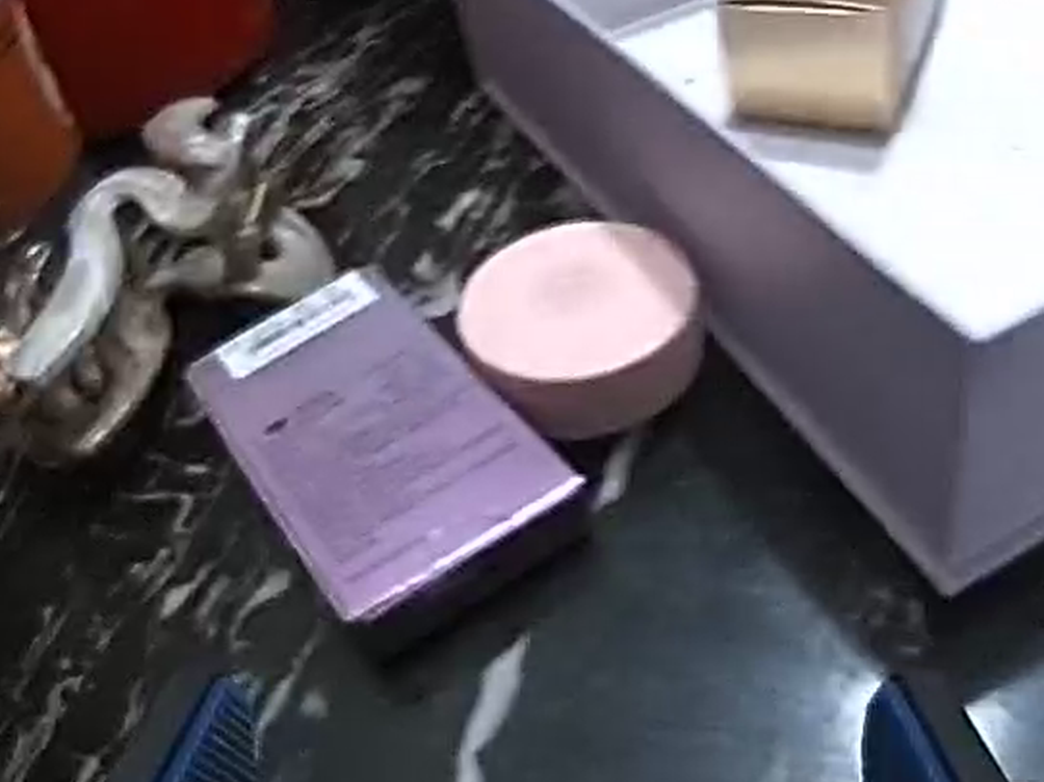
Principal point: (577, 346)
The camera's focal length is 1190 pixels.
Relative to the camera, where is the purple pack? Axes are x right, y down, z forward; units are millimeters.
(-29, 22, 222)
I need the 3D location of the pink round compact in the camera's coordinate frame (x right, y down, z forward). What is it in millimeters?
(4, -10, 240)
